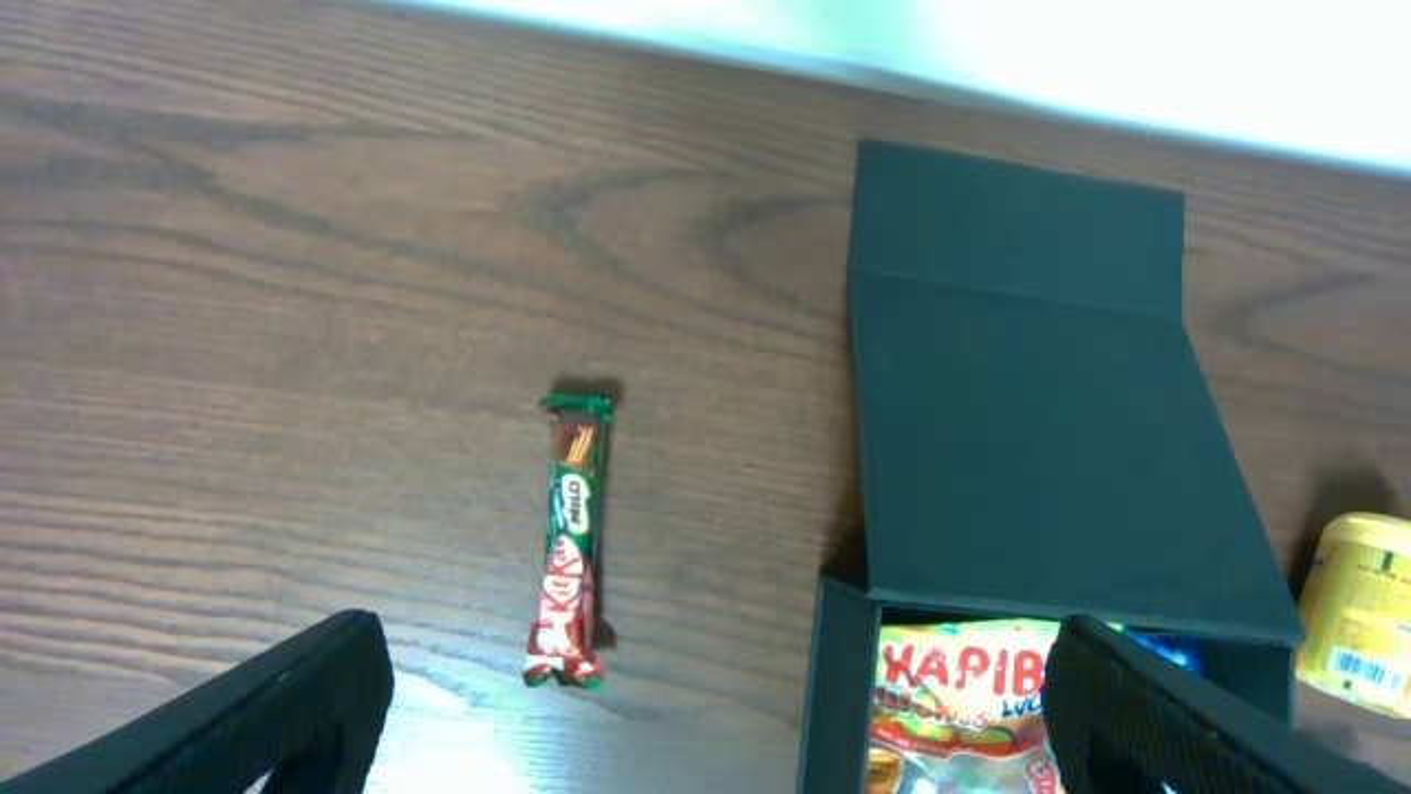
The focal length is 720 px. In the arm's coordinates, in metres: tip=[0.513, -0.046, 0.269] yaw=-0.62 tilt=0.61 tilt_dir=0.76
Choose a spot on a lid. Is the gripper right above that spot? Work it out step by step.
Lid: pixel (1061, 506)
Where the gripper would land: (636, 539)
Gap right in the image ≈ 0.194 m
Gap up in the image ≈ 0.018 m
Image right, in the arm's axes = (cos(yaw), sin(yaw)) = (cos(-0.62), sin(-0.62)) = (0.814, -0.581)
Image up, in the arm's axes = (-sin(yaw), cos(yaw)) = (0.581, 0.814)
Move = gap right * image right + gap up * image up = 0.194 * (0.814, -0.581) + 0.018 * (0.581, 0.814) = (0.168, -0.098) m
Target = tip + move = (0.513, -0.046) + (0.168, -0.098) = (0.681, -0.144) m
Length of the move = sqrt(0.168^2 + (-0.098)^2) = 0.194 m
Lined up (within 0.02 m)? 0.194 >= 0.02, so no
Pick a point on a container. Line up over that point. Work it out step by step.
Container: pixel (1354, 603)
Where the gripper would land: (636, 539)
Gap right in the image ≈ 0.363 m
Gap up in the image ≈ -0.030 m
Image right, in the arm's axes = (cos(yaw), sin(yaw)) = (cos(-0.62), sin(-0.62)) = (0.814, -0.581)
Image up, in the arm's axes = (-sin(yaw), cos(yaw)) = (0.581, 0.814)
Move = gap right * image right + gap up * image up = 0.363 * (0.814, -0.581) + (-0.030) * (0.581, 0.814) = (0.278, -0.235) m
Target = tip + move = (0.513, -0.046) + (0.278, -0.235) = (0.791, -0.281) m
Length of the move = sqrt(0.278^2 + (-0.235)^2) = 0.364 m
Lined up already (within 0.02 m)? 0.364 >= 0.02, so no
